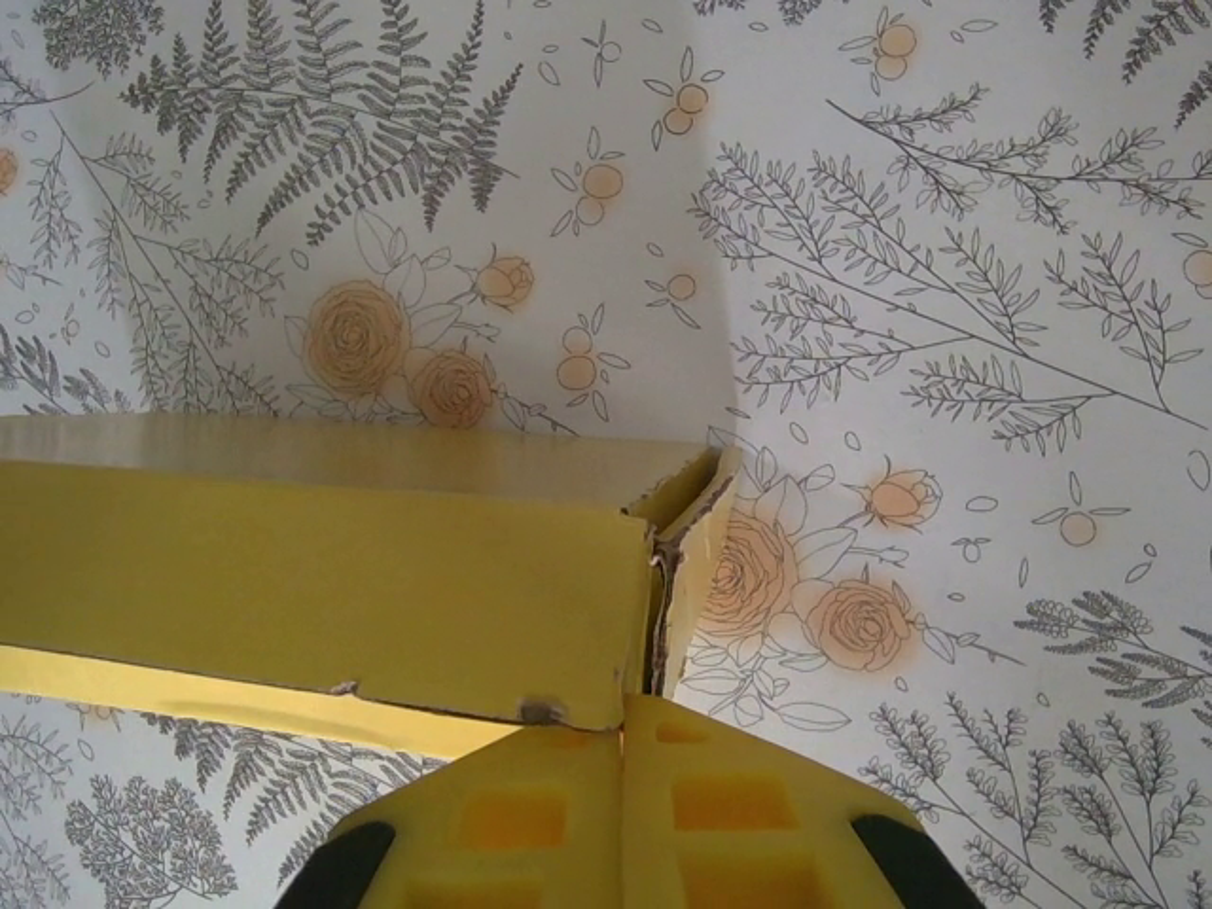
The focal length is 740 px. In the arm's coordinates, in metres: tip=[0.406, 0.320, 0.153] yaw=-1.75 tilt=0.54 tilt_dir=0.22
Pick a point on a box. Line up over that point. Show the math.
Box: at (427, 591)
Going straight down, the gripper lands at: (714, 592)
Gap right in the image ≈ -0.022 m
Gap up in the image ≈ 0.018 m
Image right, in the arm's axes = (cos(yaw), sin(yaw)) = (cos(-1.75), sin(-1.75)) = (-0.178, -0.984)
Image up, in the arm's axes = (-sin(yaw), cos(yaw)) = (0.984, -0.178)
Move = gap right × image right + gap up × image up = -0.022 × (-0.178, -0.984) + 0.018 × (0.984, -0.178) = (0.022, 0.018) m
Target = tip + move = (0.406, 0.320) + (0.022, 0.018) = (0.428, 0.338) m
Length of the move = √(0.022² + 0.018²) = 0.028 m
Lined up before the move (within 0.02 m)? 0.028 ≥ 0.02, so no
